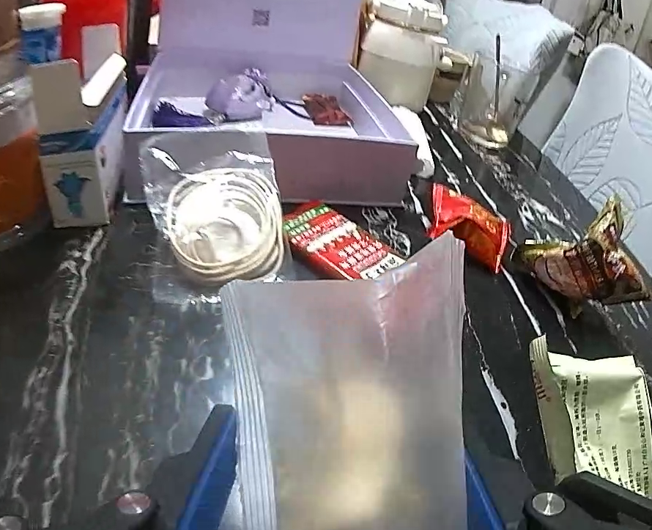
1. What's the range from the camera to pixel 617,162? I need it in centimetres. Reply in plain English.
The distance between the lens and pixel 617,162 is 50.2 cm.
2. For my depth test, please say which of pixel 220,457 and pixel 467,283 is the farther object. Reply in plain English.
In terms of distance to the camera, between pixel 220,457 and pixel 467,283 the larger belongs to pixel 467,283.
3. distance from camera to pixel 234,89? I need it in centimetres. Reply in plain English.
From the lens, pixel 234,89 is about 42.9 cm away.
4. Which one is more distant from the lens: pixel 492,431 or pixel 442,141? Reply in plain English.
Ranking pixel 492,431 and pixel 442,141 by depth, the farther comes out as pixel 442,141.
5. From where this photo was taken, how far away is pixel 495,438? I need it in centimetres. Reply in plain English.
The z-distance from the camera to pixel 495,438 is 21.2 cm.
